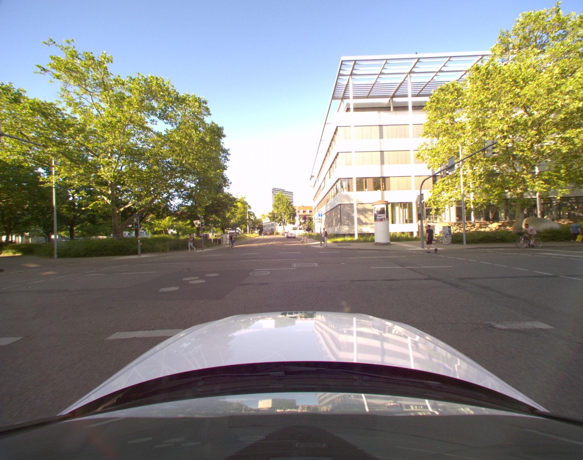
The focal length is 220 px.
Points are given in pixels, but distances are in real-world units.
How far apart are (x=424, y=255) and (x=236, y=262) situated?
418 inches

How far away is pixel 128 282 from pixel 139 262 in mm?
7142

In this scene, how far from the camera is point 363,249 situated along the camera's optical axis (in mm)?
18050

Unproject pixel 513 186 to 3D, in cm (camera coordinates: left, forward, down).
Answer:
(-1998, 2004, -382)

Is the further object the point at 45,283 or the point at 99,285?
the point at 45,283

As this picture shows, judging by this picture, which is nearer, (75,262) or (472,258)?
(472,258)

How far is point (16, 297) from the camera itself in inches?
235

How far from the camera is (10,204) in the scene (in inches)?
1048

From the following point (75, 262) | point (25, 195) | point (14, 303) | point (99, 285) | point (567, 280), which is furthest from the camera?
point (25, 195)

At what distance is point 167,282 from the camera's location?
23.4ft

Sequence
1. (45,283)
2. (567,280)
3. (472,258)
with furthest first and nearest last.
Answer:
(472,258), (45,283), (567,280)

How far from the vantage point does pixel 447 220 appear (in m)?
31.8

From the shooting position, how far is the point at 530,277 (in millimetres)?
6494

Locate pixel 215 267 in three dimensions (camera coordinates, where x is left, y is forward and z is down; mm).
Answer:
(3693, 10065, 1766)

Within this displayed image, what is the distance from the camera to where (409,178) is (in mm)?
31547

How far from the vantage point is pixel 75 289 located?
6711 mm

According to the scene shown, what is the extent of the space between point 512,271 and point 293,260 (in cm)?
855

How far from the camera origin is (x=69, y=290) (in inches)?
263

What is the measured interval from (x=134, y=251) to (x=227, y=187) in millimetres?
15154

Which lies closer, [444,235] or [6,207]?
[444,235]

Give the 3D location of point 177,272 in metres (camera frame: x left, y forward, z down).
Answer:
(4.87, 8.98, 1.77)

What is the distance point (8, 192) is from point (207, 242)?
18822 mm

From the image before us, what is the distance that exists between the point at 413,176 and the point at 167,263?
1110 inches
